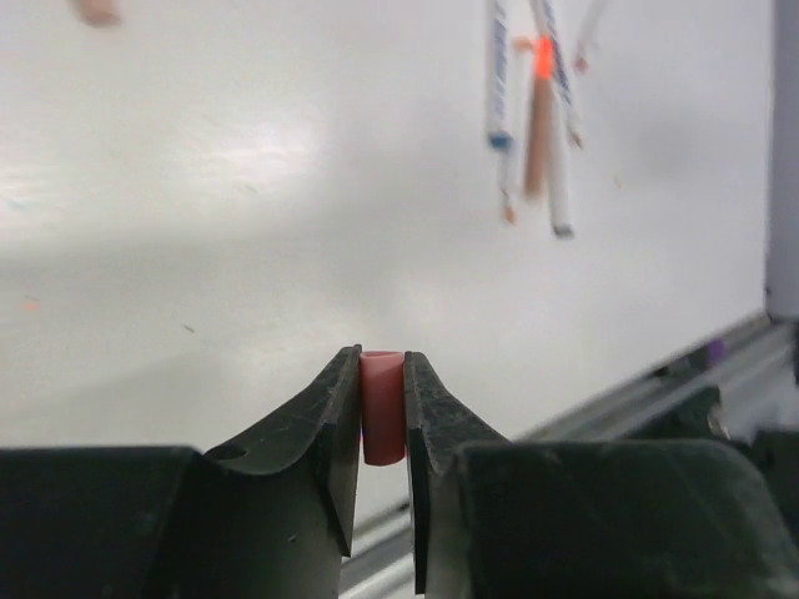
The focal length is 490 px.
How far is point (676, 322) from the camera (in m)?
0.454
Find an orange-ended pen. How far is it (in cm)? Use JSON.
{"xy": [544, 61], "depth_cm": 32.0}
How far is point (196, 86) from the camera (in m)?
0.212
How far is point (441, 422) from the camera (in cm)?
8.9
